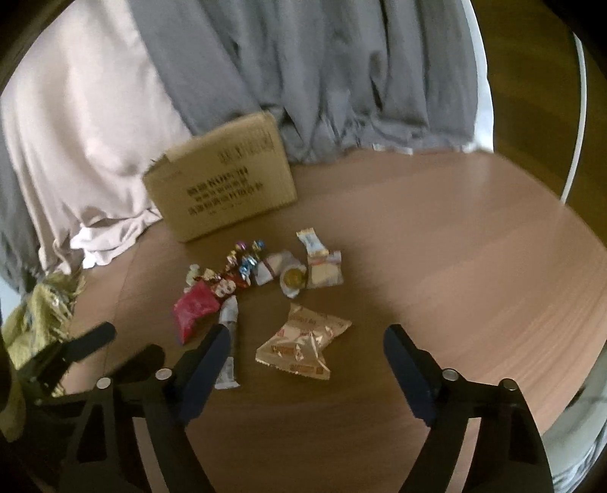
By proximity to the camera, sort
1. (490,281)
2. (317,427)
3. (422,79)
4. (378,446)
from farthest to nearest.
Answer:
(422,79)
(490,281)
(317,427)
(378,446)

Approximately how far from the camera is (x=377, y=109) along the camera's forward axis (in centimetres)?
46.9

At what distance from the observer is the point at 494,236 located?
25.9 centimetres

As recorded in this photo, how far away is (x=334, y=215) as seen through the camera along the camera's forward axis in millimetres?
354

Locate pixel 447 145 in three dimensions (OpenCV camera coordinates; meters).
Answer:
(0.345, -0.279, 0.449)

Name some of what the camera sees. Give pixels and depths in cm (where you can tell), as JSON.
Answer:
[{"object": "beige bag", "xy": [304, 341], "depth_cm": 19.1}, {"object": "yellow-green fringed blanket", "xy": [34, 322]}, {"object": "box", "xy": [224, 178], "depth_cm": 32.7}]

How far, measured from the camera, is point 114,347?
10.35 inches

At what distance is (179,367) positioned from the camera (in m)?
0.076

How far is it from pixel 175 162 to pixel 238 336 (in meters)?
0.260

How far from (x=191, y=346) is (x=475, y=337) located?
1.052 ft

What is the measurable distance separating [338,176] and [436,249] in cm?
24.6

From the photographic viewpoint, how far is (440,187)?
0.356 m

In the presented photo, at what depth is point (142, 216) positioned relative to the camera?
488 millimetres

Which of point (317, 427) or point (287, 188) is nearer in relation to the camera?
point (317, 427)

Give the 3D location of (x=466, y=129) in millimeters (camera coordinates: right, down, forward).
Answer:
(386, -314, 403)

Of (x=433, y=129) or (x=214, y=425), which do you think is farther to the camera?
(x=433, y=129)

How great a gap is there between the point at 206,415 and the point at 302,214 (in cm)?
31.3

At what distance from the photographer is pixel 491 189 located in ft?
1.078
